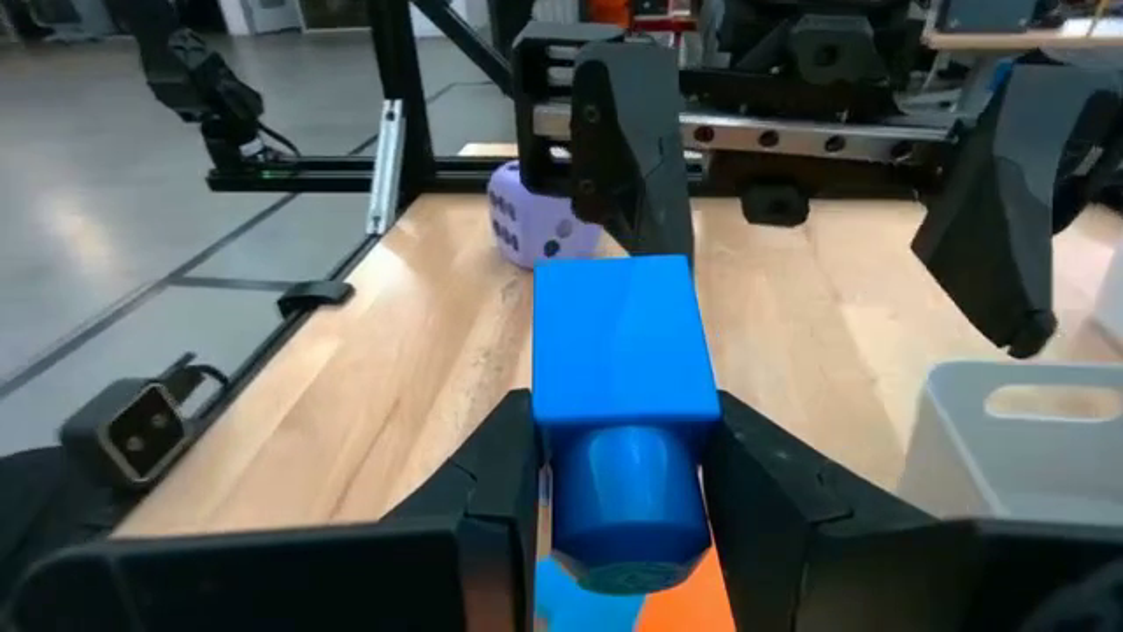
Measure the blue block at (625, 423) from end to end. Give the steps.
Physical span ≈ 5.9 cm
Opposite edges: (618, 260), (634, 593)
Apparent span = √((634 − 618)² + (593 − 260)²) = 333 px
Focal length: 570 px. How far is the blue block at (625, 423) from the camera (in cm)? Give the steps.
Distance = focal length × physical span / apparent span = 570 × 5.9 / 333 = 10.1 cm
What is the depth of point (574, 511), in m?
0.09
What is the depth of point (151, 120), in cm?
411.4
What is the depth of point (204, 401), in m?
0.37
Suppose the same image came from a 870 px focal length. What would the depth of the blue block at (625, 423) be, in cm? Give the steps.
Distance = focal length × physical span / apparent span = 870 × 5.9 / 333 = 15.4 cm
